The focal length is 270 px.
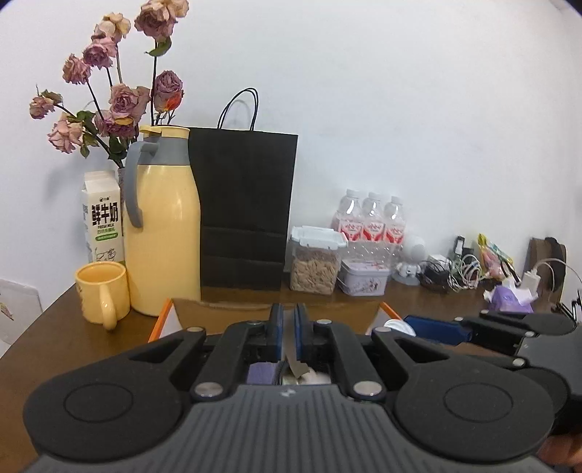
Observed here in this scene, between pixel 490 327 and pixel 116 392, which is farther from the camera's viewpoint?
pixel 490 327

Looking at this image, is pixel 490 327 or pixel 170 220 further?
pixel 170 220

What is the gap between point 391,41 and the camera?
0.557 meters

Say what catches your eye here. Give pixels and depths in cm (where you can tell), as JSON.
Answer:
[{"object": "red-and-orange cardboard box", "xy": [160, 324], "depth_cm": 28.7}, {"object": "thin greyish strip", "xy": [293, 358]}, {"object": "milk carton", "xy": [104, 218], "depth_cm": 44.0}, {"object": "cap", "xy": [398, 326]}, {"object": "clear seed container", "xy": [315, 262]}, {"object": "tin", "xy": [362, 278], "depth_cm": 59.1}]

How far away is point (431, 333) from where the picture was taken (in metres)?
0.184

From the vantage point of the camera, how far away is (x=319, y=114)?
1.988ft

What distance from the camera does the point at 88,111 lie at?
1.303 feet

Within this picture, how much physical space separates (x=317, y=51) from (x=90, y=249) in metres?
0.689

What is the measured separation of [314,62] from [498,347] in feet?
2.219

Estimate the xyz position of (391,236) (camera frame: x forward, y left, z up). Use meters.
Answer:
(0.664, -0.262, 0.018)

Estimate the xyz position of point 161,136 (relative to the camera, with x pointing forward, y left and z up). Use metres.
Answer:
(0.366, 0.199, 0.165)

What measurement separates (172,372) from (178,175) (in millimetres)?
387

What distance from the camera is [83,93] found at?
49.0 centimetres

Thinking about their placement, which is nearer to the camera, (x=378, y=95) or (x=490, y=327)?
(x=490, y=327)

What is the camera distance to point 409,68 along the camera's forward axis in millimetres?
586

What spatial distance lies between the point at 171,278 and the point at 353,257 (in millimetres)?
428

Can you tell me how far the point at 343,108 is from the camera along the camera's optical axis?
60.7 centimetres

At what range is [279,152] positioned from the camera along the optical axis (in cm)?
51.1
